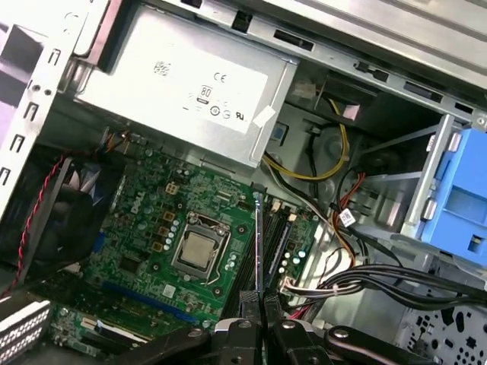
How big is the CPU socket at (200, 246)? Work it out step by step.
True span ≈ 6.5 cm
Endpoints: (191, 274), (211, 219)
Span in pixels = sqrt((211 - 191)^2 + (274 - 219)^2) = 59 px
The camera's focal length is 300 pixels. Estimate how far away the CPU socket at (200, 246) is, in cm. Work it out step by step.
Depth = focal length * true span / span in pixels = 300 * 6.5 / 59 = 33.1 cm
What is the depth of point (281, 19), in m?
0.191
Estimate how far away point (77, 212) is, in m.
0.240
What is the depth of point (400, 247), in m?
0.298
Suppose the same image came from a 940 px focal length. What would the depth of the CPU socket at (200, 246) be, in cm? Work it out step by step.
Depth = focal length * true span / span in pixels = 940 * 6.5 / 59 = 103.6 cm
